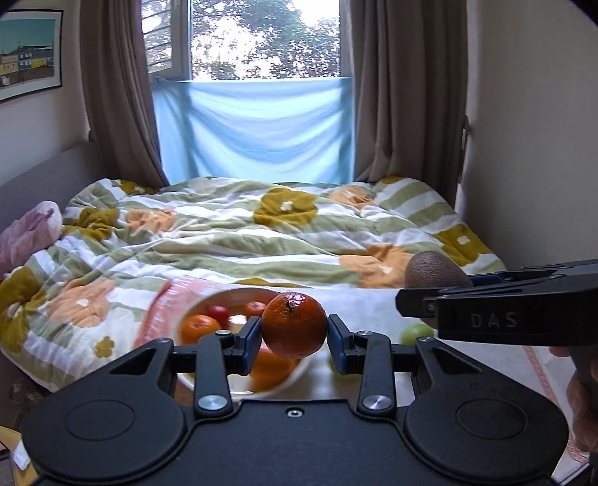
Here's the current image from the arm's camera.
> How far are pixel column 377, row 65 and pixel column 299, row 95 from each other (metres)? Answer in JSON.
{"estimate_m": 0.48}
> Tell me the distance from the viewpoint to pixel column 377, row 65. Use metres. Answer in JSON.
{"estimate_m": 1.01}
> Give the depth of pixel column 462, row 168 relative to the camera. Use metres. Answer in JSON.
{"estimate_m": 1.27}
